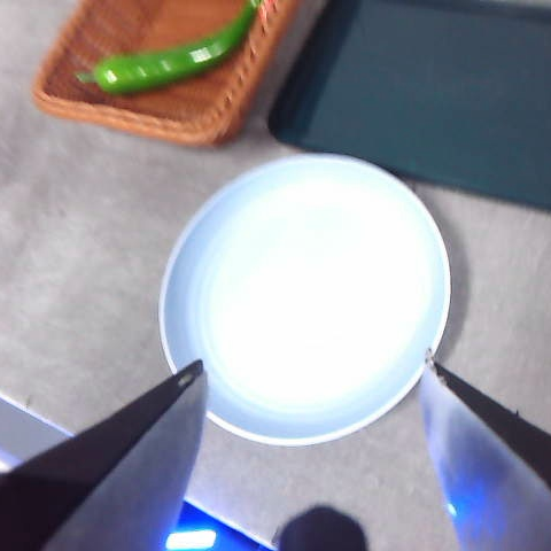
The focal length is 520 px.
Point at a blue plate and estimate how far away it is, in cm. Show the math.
Pixel: (305, 296)
Endpoints: (219, 189), (393, 406)
Span in pixels = sqrt((393 - 219)^2 + (406 - 189)^2) = 278 px
Real span: about 20.2 cm
Distance = focal length * real span / span in pixels = 520 * 20.2 / 278 = 37.8 cm
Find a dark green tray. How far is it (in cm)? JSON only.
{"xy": [478, 102], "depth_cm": 37.7}
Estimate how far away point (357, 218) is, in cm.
37.6
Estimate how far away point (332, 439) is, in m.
0.321
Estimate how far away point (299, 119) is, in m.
0.416
